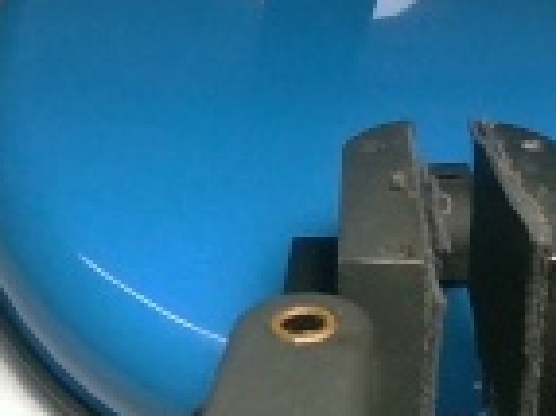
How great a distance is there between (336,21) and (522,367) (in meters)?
0.086

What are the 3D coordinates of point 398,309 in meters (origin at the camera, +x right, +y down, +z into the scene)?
(0.011, 0.009, 0.076)

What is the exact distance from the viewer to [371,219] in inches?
3.26

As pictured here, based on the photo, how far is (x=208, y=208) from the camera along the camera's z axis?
123 mm

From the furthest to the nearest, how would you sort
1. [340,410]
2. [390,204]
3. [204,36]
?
1. [204,36]
2. [390,204]
3. [340,410]

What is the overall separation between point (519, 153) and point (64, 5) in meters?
0.085

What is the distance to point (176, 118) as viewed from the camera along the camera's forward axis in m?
0.132

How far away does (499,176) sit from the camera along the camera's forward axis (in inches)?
3.44

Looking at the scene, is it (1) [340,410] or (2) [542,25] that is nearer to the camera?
(1) [340,410]

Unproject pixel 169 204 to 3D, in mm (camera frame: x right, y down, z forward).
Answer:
(-15, -1, 123)

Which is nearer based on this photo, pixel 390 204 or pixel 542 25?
pixel 390 204

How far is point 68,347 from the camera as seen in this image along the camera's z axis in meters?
0.120

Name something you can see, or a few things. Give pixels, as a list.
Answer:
- small black switch (316,258)

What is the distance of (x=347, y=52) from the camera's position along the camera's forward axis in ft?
0.472

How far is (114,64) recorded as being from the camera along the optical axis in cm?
13.7

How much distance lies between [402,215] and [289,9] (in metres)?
0.075

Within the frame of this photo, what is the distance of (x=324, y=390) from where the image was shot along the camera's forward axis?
64 millimetres

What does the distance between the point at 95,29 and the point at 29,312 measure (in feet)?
0.157
